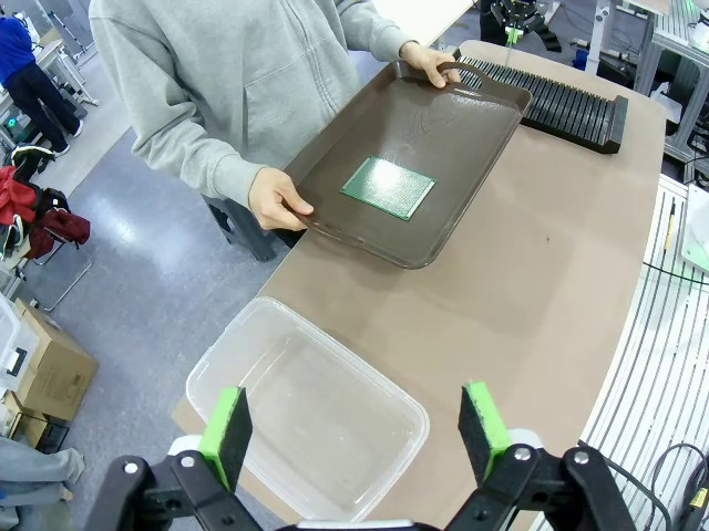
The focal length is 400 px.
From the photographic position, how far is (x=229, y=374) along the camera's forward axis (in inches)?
24.30

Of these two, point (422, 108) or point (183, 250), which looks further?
point (183, 250)

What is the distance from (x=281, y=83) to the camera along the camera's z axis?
2.008 ft

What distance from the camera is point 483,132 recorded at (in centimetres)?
58.6

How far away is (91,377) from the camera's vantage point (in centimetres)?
171.7

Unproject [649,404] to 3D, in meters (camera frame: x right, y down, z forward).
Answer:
(0.564, 0.256, 0.586)

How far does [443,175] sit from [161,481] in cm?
54.8

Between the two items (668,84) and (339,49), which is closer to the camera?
(339,49)

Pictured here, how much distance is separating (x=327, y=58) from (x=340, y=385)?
1.855 ft

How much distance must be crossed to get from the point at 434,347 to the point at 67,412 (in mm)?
1965

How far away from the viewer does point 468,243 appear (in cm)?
67.9

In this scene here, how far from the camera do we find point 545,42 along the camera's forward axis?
87.35 inches

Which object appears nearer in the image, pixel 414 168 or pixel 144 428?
pixel 414 168

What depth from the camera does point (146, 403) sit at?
5.250 ft

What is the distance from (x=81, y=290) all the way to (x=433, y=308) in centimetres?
227.6

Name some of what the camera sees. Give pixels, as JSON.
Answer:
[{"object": "clear box", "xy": [305, 403]}]

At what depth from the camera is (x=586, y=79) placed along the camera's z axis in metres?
0.806

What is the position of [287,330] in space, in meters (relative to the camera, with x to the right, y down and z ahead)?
(-0.111, 0.098, 0.646)
